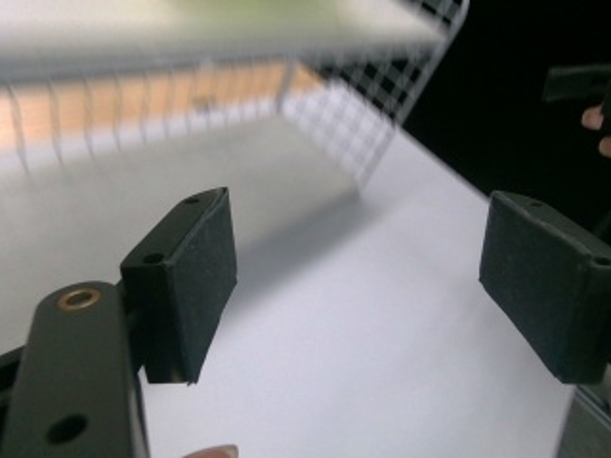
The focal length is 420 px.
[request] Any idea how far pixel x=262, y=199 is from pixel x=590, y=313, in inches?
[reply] ~14.4 in
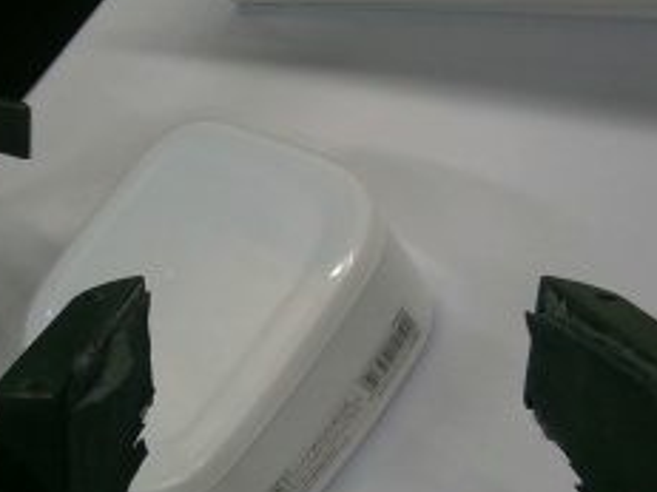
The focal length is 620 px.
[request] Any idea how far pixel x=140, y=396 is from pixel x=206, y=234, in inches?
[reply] ~4.4 in
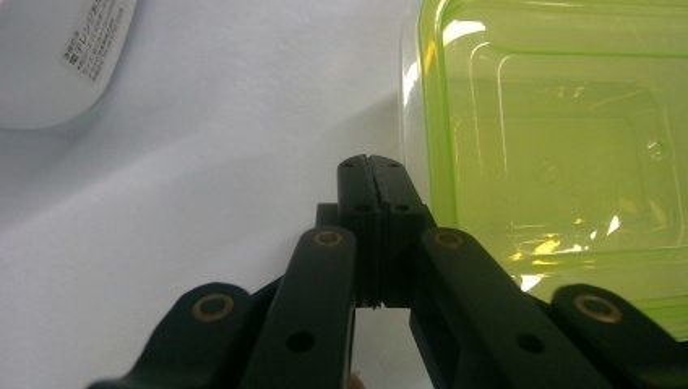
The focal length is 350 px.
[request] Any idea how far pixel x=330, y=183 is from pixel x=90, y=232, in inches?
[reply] ~3.4 in
